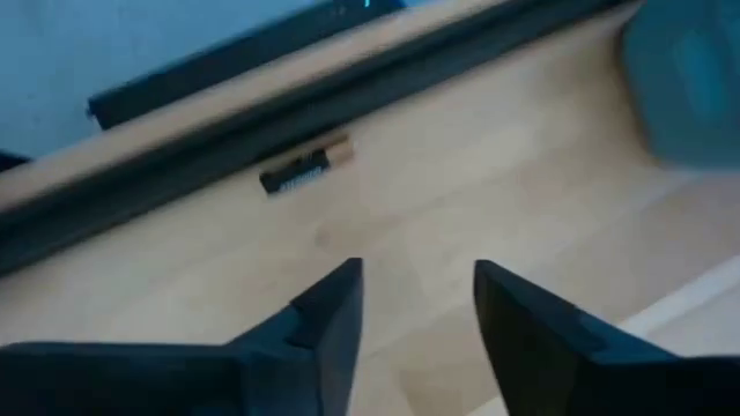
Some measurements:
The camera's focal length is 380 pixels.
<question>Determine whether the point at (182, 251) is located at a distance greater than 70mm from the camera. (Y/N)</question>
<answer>Y</answer>
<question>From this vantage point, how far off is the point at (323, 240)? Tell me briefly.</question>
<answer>Around 168mm.</answer>
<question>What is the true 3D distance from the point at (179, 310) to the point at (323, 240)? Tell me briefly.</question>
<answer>About 67mm apart.</answer>
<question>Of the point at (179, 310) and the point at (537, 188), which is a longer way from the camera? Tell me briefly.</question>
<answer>Farther: the point at (537, 188)</answer>
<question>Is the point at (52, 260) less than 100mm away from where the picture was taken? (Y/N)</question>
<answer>N</answer>
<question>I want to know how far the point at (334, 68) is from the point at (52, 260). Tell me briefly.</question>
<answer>Straight line: 142mm.</answer>
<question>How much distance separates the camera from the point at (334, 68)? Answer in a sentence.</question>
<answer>The camera is 159mm from the point at (334, 68).</answer>
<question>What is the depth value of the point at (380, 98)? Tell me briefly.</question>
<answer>Looks like 163mm.</answer>
